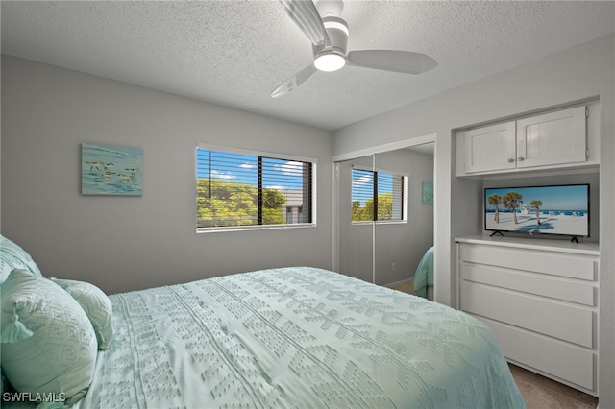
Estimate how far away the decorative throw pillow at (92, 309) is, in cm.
118.8
